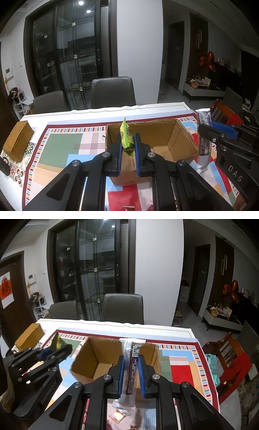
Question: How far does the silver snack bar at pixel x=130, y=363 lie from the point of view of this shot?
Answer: 0.110 metres

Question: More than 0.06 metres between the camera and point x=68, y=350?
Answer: Yes

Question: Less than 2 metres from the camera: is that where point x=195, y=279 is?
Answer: No

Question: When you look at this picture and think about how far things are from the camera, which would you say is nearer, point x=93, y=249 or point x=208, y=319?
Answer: Point x=93, y=249

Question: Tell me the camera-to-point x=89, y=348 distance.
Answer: 0.327 metres

